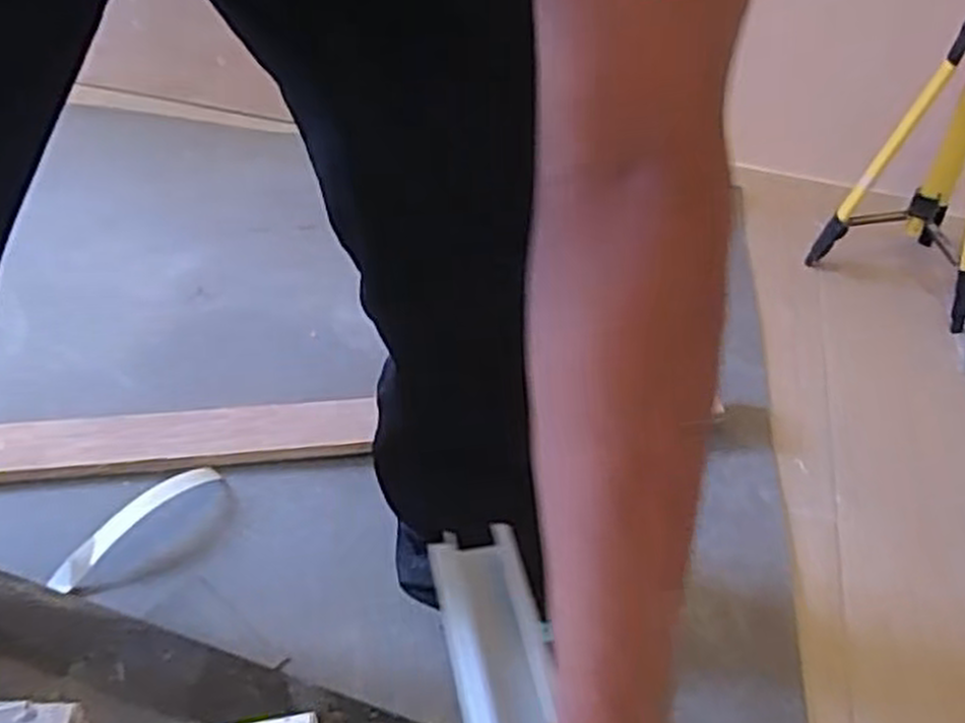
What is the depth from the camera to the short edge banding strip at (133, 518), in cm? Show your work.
Edges: (47, 587), (212, 468)
Physical span parallel to the image plane ≈ 20.5 cm
Span in the image = √((212 − 47)² + (587 − 468)²) = 203 px
Focal length ≈ 810 px
Distance from the camera = focal length × physical span ÷ span in the image = 810 × 20.5 ÷ 203 = 81.8 cm
